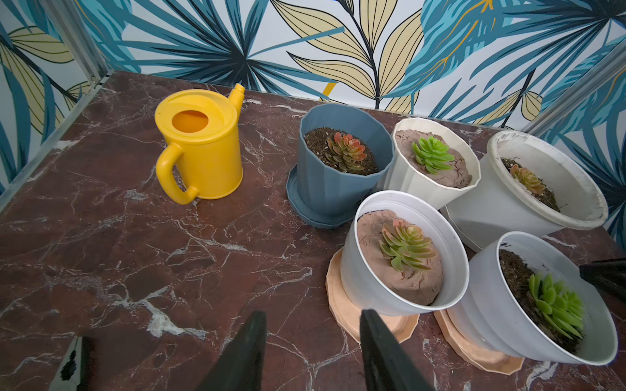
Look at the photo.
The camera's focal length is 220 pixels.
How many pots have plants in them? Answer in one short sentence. There are five pots with plants in them.
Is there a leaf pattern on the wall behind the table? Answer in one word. Yes
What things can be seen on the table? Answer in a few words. Watering can, potted succulents, saucers
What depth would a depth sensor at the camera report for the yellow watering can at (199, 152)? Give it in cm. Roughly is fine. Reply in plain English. That's 27 cm.
